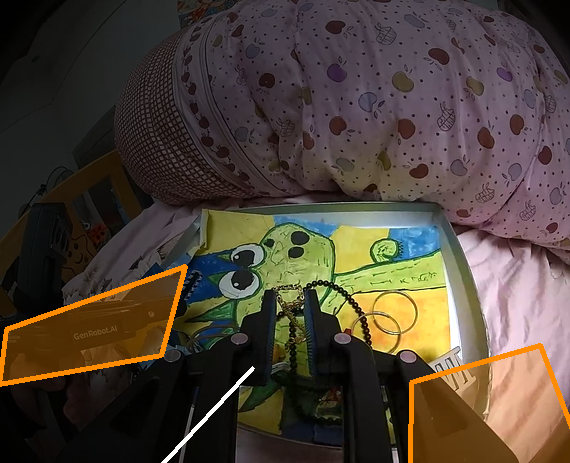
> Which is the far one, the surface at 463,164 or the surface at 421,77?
The surface at 463,164
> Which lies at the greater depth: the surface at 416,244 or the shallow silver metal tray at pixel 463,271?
The surface at 416,244
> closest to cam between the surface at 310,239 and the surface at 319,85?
The surface at 319,85
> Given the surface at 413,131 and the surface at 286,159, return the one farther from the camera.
The surface at 286,159
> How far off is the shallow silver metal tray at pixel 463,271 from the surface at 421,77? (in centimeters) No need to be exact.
18 centimetres
